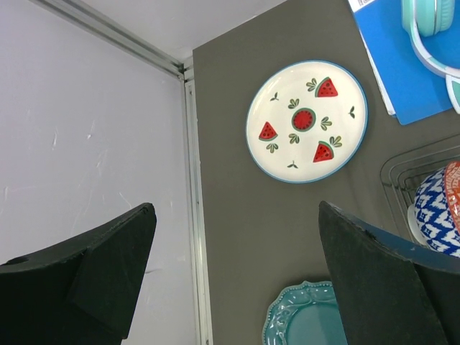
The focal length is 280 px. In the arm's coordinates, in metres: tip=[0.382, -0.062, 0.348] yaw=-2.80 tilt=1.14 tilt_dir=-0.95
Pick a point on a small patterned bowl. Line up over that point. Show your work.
Small patterned bowl: pixel (433, 218)
Where the gripper would land: (352, 221)
Error right in the picture: about 0.097 m
Error up in the picture: about -0.002 m
Picture right, in the arm's axes = (cos(yaw), sin(yaw)) = (cos(-2.80), sin(-2.80)) = (-0.942, -0.335)
Picture up, in the arm's axes = (-sin(yaw), cos(yaw)) = (0.335, -0.942)
Move = error right * picture right + error up * picture up = 0.097 * (-0.942, -0.335) + (-0.002) * (0.335, -0.942) = (-0.092, -0.031) m
Goal = tip + move = (0.382, -0.062) + (-0.092, -0.031) = (0.290, -0.093) m
Distance to move = sqrt((-0.092)^2 + (-0.031)^2) = 0.097 m
Lined up before the move (within 0.02 m)? 0.097 >= 0.02, so no
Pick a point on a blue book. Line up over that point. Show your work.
Blue book: pixel (414, 93)
Where the gripper would land: (352, 221)
Error right in the picture: about 0.099 m
Error up in the picture: about 0.174 m
Picture right, in the arm's axes = (cos(yaw), sin(yaw)) = (cos(-2.80), sin(-2.80)) = (-0.942, -0.335)
Picture up, in the arm's axes = (-sin(yaw), cos(yaw)) = (0.335, -0.942)
Move = error right * picture right + error up * picture up = 0.099 * (-0.942, -0.335) + 0.174 * (0.335, -0.942) = (-0.035, -0.197) m
Goal = tip + move = (0.382, -0.062) + (-0.035, -0.197) = (0.347, -0.259) m
Distance to move = sqrt((-0.035)^2 + (-0.197)^2) = 0.200 m
Lined up before the move (within 0.02 m)? 0.200 >= 0.02, so no
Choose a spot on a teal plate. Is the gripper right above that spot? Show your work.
Teal plate: pixel (304, 316)
Where the gripper would land: (352, 221)
Error right in the picture: about -0.081 m
Error up in the picture: about -0.145 m
Picture right, in the arm's axes = (cos(yaw), sin(yaw)) = (cos(-2.80), sin(-2.80)) = (-0.942, -0.335)
Picture up, in the arm's axes = (-sin(yaw), cos(yaw)) = (0.335, -0.942)
Move = error right * picture right + error up * picture up = -0.081 * (-0.942, -0.335) + (-0.145) * (0.335, -0.942) = (0.028, 0.164) m
Goal = tip + move = (0.382, -0.062) + (0.028, 0.164) = (0.410, 0.102) m
Distance to move = sqrt(0.028^2 + 0.164^2) = 0.166 m
Lined up (within 0.02 m)? 0.166 >= 0.02, so no
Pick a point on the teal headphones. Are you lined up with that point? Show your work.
Teal headphones: pixel (425, 17)
Where the gripper would land: (352, 221)
Error right in the picture: about 0.118 m
Error up in the picture: about 0.243 m
Picture right, in the arm's axes = (cos(yaw), sin(yaw)) = (cos(-2.80), sin(-2.80)) = (-0.942, -0.335)
Picture up, in the arm's axes = (-sin(yaw), cos(yaw)) = (0.335, -0.942)
Move = error right * picture right + error up * picture up = 0.118 * (-0.942, -0.335) + 0.243 * (0.335, -0.942) = (-0.030, -0.268) m
Goal = tip + move = (0.382, -0.062) + (-0.030, -0.268) = (0.352, -0.330) m
Distance to move = sqrt((-0.030)^2 + (-0.268)^2) = 0.270 m
Lined up (within 0.02 m)? 0.270 >= 0.02, so no
